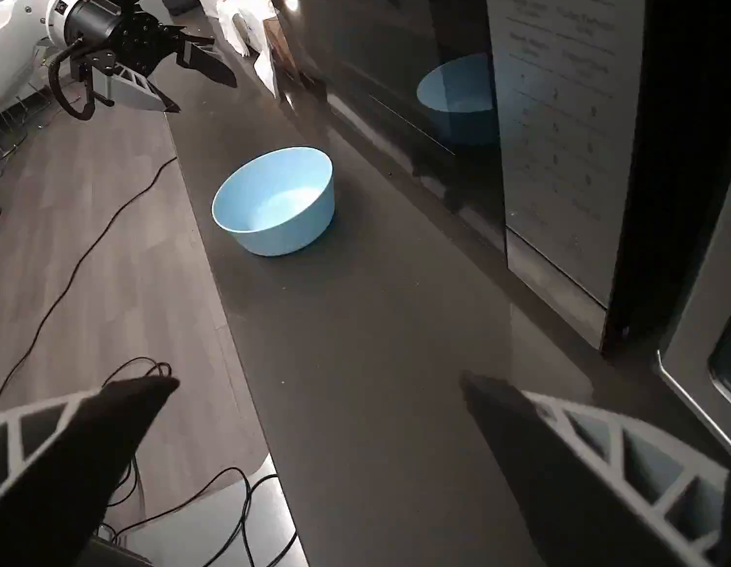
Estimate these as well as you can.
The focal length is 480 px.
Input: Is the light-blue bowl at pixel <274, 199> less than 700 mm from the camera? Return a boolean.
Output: true
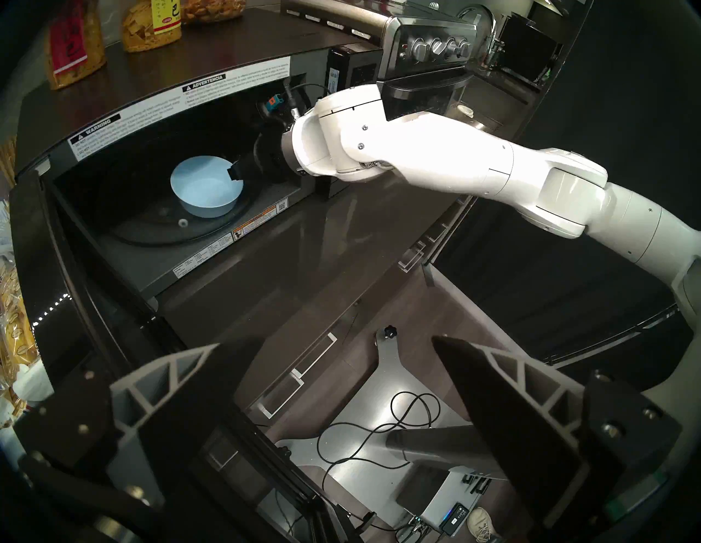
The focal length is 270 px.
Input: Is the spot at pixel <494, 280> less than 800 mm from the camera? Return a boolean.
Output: false
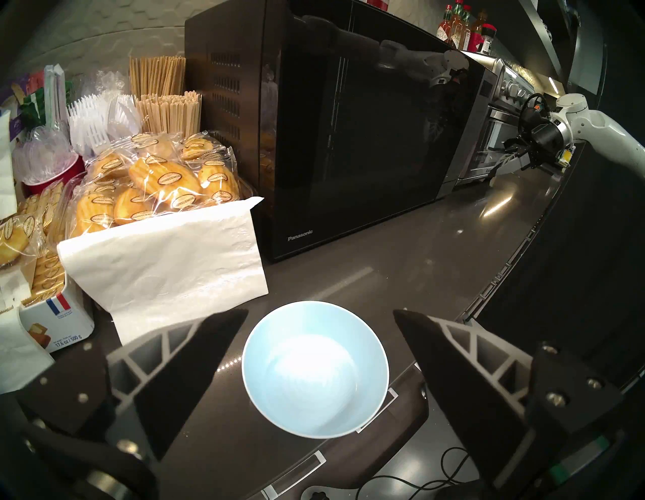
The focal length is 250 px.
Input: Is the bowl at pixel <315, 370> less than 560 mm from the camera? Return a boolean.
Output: true
